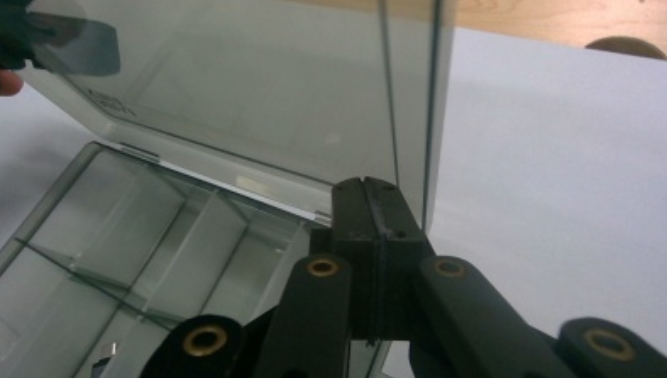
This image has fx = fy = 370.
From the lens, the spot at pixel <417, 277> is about 73 mm away.
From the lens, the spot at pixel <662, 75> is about 211 mm away.
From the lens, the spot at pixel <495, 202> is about 194 mm away.
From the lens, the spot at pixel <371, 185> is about 121 mm away.
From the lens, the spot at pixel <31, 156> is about 281 mm away.
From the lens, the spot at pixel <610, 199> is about 184 mm away.
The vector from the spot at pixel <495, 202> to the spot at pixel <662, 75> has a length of 126 mm.
